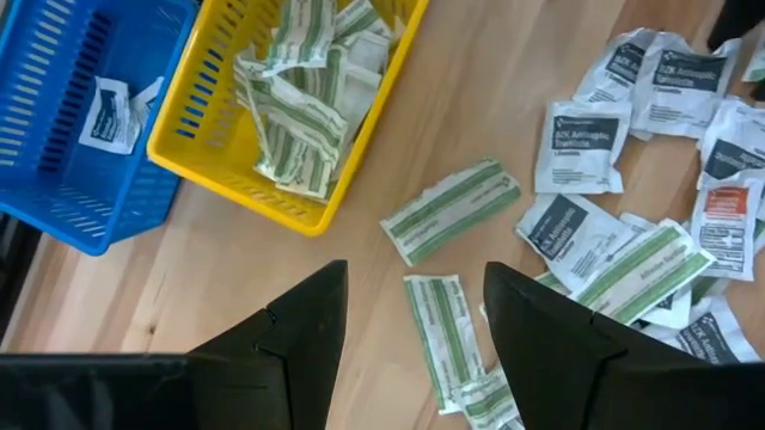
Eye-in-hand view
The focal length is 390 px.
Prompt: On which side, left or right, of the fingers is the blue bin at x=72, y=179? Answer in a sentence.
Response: In this image, the blue bin at x=72, y=179 sits on the gripper's left.

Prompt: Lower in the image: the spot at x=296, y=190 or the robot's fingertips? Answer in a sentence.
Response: In the image, the robot's fingertips appear lower than the spot at x=296, y=190.

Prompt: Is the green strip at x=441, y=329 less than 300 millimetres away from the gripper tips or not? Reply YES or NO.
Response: YES

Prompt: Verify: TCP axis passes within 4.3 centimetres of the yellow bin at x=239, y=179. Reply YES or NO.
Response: NO

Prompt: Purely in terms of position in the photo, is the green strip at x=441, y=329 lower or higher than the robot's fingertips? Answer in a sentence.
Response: In the photo, the green strip at x=441, y=329 appears lower than the robot's fingertips.

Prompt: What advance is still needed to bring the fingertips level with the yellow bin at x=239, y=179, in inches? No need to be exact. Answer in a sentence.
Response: The along-axis distance from the fingertips to the yellow bin at x=239, y=179 works out to 5 inches.

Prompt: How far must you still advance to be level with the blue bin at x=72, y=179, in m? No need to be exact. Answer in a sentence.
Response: The blue bin at x=72, y=179 lies ahead of the gripper tips, along the gripper axis, by 0.17 metres.

